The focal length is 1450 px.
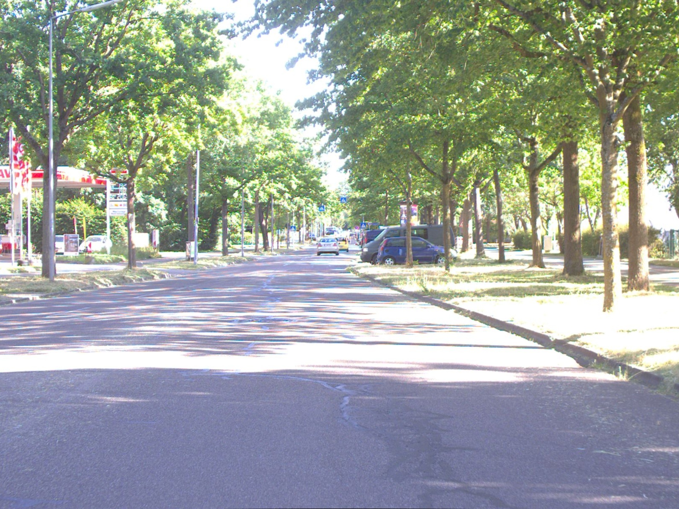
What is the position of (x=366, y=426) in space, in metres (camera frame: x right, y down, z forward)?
(0.21, 1.35, 11.49)

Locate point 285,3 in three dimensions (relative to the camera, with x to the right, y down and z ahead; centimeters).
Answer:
(-93, -430, 2508)

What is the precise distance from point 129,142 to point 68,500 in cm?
5513

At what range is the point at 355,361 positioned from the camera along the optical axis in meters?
17.5

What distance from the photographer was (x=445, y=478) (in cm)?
920

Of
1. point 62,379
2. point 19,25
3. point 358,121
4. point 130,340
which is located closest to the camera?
point 62,379

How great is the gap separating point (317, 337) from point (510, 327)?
4709 mm

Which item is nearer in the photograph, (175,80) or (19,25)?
(19,25)

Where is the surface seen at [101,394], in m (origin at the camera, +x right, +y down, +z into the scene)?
(-2.21, 1.29, 13.47)

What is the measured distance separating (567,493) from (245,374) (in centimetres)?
729

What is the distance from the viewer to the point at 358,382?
15013 mm

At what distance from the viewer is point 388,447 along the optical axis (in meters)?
10.5

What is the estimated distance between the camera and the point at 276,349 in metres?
19.0

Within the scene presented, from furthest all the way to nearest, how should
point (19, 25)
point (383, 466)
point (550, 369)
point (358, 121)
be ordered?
1. point (358, 121)
2. point (19, 25)
3. point (550, 369)
4. point (383, 466)

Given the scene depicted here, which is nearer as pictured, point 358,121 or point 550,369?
point 550,369

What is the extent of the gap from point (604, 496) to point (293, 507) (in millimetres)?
1911

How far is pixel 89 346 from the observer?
761 inches

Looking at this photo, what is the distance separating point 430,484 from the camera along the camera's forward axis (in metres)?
9.06

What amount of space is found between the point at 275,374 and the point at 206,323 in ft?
28.3

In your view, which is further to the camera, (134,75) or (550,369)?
(134,75)

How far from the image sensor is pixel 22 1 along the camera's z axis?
45.6m

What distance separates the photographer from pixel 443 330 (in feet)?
77.6

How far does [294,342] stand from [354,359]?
8.83 ft
